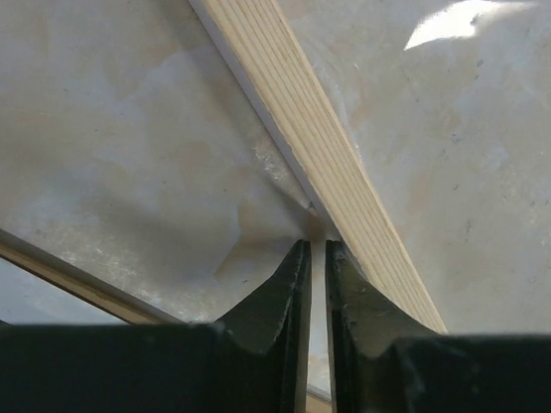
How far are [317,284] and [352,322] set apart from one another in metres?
0.079

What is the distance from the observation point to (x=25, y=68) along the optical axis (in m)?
0.114

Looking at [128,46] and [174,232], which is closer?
[128,46]

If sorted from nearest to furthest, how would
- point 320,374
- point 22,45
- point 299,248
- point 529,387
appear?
point 529,387 < point 22,45 < point 299,248 < point 320,374

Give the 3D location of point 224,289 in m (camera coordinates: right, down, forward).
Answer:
(-0.017, 0.028, 0.149)

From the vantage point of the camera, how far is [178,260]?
0.465 ft

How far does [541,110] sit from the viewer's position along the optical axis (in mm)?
159

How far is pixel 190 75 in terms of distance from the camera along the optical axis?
0.124 meters

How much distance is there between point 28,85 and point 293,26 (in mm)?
73

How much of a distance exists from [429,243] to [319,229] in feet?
0.160

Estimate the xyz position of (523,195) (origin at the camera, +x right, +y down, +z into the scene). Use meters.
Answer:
(0.105, -0.005, 0.171)

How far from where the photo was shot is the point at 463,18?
0.453ft

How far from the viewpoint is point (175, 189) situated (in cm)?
13.4

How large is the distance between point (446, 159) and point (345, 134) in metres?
0.043

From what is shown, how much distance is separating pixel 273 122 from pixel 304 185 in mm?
28

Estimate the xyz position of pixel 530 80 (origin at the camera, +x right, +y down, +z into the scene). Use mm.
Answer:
(98, -48, 153)

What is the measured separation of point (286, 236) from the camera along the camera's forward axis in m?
0.149

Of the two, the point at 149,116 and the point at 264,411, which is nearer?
the point at 264,411

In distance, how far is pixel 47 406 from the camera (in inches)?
1.26

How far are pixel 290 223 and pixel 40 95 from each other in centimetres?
8.1

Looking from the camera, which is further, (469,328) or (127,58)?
(469,328)

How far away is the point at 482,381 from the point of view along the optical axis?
0.030 meters

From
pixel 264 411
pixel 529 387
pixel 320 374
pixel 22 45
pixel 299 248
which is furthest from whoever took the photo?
pixel 320 374
